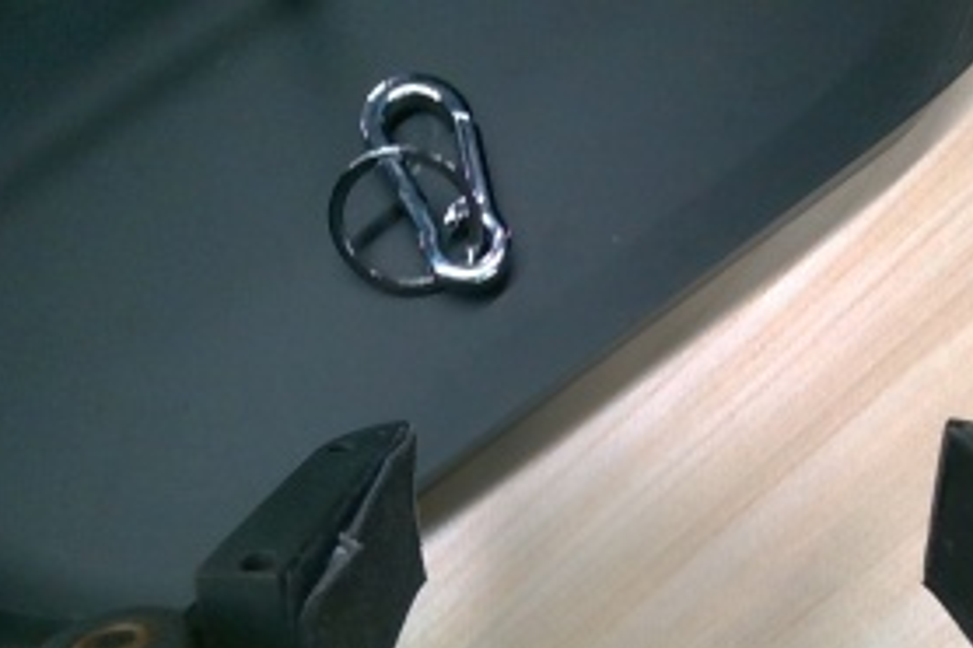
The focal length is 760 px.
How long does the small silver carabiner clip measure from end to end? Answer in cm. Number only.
4.8
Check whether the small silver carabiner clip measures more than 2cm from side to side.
Yes.
